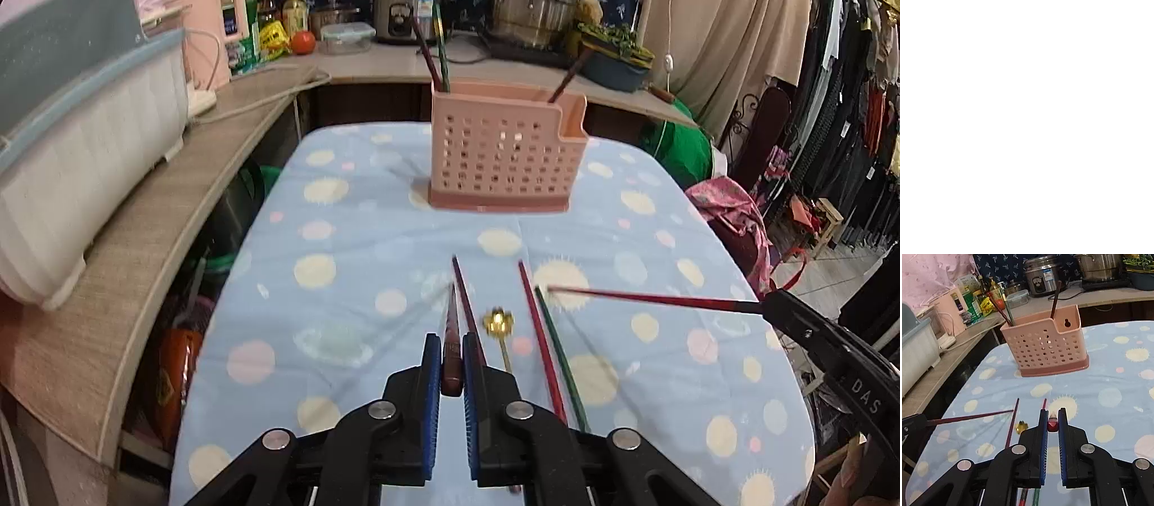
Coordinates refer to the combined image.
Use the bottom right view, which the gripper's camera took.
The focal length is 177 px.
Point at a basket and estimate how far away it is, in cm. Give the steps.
Location: (1044, 345)
Edges: (1011, 351), (1083, 335)
Span in pixels = sqrt((1083 - 1011)**2 + (351 - 335)**2) = 74 px
Physical span ~ 18.2 cm
Depth = focal length * physical span / span in pixels = 177 * 18.2 / 74 = 43.5 cm
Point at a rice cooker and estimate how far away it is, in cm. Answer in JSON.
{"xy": [1044, 274], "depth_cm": 95.4}
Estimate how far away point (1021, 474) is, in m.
0.064
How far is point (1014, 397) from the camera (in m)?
0.417
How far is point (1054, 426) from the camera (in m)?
0.110
